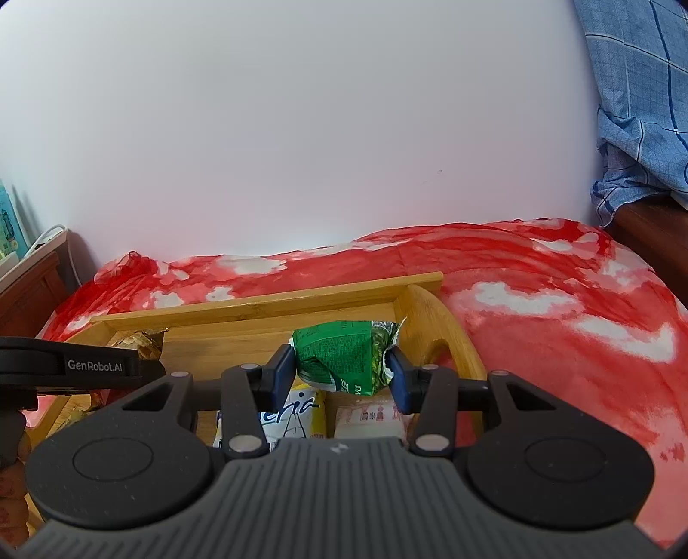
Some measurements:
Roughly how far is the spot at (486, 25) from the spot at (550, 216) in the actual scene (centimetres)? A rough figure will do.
30 cm
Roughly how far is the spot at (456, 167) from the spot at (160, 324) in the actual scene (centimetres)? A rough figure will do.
40 cm
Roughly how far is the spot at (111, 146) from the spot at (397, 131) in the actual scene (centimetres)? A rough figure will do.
46 cm
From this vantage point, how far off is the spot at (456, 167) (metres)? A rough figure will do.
0.40 m
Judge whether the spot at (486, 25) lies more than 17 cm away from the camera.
yep
